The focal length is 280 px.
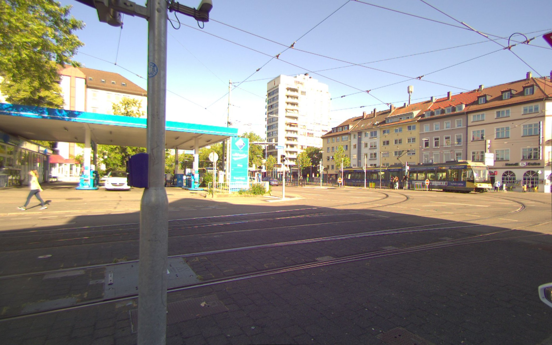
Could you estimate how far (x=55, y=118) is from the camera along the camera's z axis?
59.6 feet

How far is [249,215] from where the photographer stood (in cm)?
940

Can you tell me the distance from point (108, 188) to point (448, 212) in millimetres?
21496

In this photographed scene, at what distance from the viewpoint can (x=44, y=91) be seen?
43.2 m

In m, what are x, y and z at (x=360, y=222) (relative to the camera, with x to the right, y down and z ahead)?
(2.42, 1.34, 8.32)

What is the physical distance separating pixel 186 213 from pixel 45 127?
20535mm

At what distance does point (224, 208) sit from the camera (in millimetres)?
12030

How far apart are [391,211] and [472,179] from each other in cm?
2404

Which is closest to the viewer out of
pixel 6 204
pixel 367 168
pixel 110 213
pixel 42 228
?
pixel 42 228

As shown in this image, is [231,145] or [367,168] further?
[367,168]

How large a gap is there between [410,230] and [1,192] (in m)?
20.0

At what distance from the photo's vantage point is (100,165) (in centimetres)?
5449

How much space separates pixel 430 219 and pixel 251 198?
34.1 ft

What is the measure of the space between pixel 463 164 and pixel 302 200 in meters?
23.4

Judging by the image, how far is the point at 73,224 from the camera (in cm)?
725

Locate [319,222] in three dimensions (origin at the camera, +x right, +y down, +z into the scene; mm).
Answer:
(1190, 1336, 8176)

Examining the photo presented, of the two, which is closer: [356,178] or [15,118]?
[15,118]

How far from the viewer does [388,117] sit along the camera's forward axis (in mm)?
71003

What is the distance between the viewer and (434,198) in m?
17.8

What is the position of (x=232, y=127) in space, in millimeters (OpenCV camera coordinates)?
(-3847, -3865, 24065)

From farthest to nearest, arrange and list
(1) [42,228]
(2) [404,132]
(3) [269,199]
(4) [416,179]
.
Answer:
1. (2) [404,132]
2. (4) [416,179]
3. (3) [269,199]
4. (1) [42,228]

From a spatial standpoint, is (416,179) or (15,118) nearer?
(15,118)

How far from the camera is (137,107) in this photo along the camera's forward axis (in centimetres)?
5128
